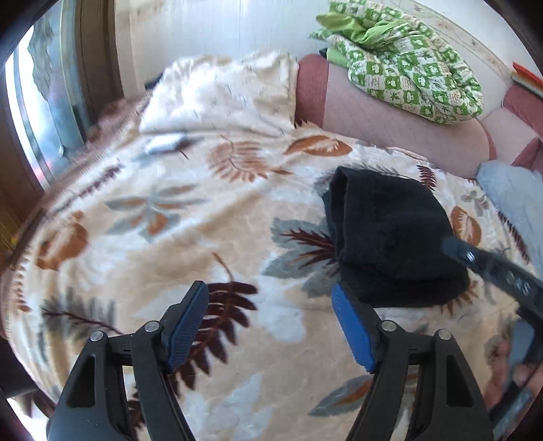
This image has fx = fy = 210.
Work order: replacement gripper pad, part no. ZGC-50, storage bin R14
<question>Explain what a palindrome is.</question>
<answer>A palindrome is a word or phrase that reads the same forwards and backwards, such as "level".</answer>
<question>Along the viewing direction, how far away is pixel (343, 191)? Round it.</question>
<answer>~0.27m</answer>
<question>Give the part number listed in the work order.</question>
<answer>ZGC-50</answer>
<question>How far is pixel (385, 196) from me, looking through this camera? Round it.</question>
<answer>~0.22m</answer>
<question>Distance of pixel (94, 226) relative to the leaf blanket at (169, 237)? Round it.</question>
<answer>~0.15m</answer>
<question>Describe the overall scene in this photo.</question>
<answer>A bed or wide padded seat is covered with a pale fabric printed with brown and grey leaves, and a folded black cloth item lies on it. A crumpled green and white cloth and a cream-colored one rest near the mauve padded back. Dark gripper fingers reach in from the bottom, and a bright window is at the left.</answer>
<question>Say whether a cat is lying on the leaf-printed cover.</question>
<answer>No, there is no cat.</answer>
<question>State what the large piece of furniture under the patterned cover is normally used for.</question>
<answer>Sleeping or resting</answer>
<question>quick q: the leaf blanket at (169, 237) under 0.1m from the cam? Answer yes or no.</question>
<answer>No</answer>
